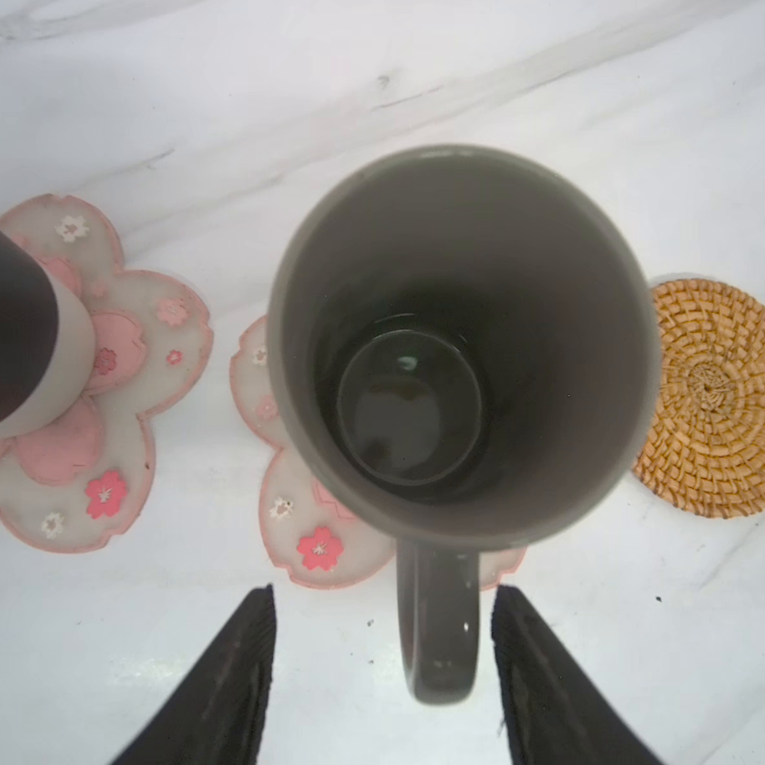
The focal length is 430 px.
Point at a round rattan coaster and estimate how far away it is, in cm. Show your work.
Position in the image: (733, 431)
Endpoints: (717, 517), (741, 291)
Apparent span = sqrt((741 - 717)^2 + (517 - 291)^2) = 227 px
Physical span: about 10.2 cm
Depth = focal length * physical span / apparent span = 430 * 10.2 / 227 = 19.3 cm
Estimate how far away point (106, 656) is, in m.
0.17
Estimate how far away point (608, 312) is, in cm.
9.2
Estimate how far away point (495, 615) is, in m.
0.10
